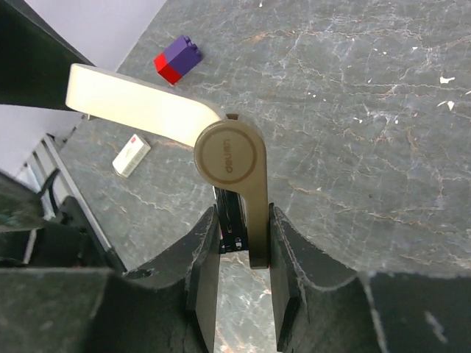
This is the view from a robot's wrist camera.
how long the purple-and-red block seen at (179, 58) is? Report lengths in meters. 0.06 meters
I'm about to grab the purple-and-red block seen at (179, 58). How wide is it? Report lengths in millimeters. 42 millimeters
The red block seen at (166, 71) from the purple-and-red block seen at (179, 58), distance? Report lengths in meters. 0.03 meters
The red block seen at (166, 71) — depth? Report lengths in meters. 0.45 meters
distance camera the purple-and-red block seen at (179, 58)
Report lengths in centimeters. 44 centimeters
